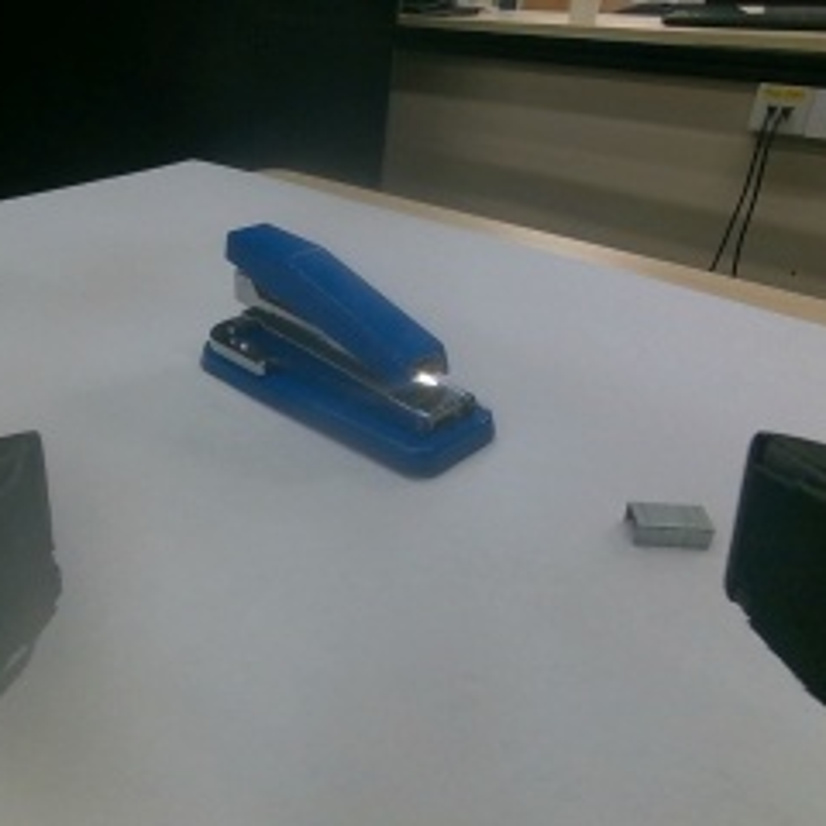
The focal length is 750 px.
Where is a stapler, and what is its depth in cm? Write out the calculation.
Pixel: (321, 352)
Opposite edges: (312, 424), (381, 297)
Size in the image = √((381 − 312)² + (424 − 297)²) = 145 px
True size ≈ 5.6 cm
Distance = focal length × true size ÷ size in the image = 750 × 5.6 ÷ 145 = 29.0 cm
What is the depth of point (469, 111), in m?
1.57
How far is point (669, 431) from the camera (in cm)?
29.6
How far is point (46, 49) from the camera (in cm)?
81.6
